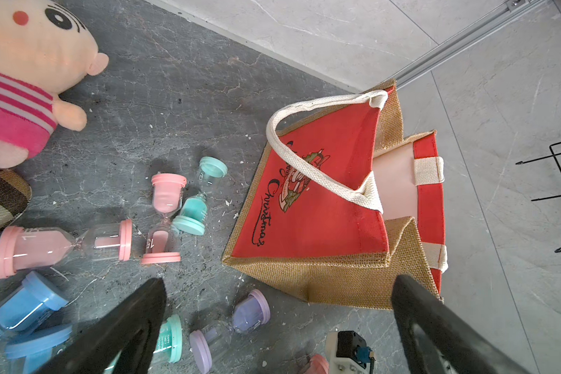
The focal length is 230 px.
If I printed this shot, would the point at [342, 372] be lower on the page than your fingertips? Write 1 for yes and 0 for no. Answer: 1
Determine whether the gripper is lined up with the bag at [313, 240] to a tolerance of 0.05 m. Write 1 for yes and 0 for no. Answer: 0
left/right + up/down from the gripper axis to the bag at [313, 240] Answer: 0.037 m right and 0.100 m down
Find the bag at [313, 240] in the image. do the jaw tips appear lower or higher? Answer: lower
